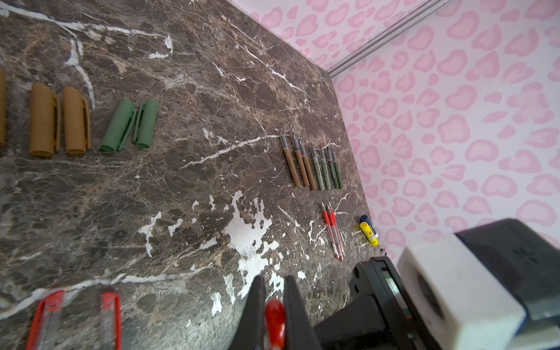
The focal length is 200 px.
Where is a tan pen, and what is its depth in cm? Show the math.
Position in the image: (283, 137)
Edge pixels: (281, 133), (297, 186)
Size in pixels = sqrt((297 - 281)**2 + (186 - 133)**2) = 55 px
Physical size ~ 11.4 cm
Depth = focal length * physical size / size in pixels = 200 * 11.4 / 55 = 41.5 cm
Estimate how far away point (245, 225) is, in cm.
30.4
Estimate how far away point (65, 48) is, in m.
0.19
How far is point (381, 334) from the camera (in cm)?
12.4
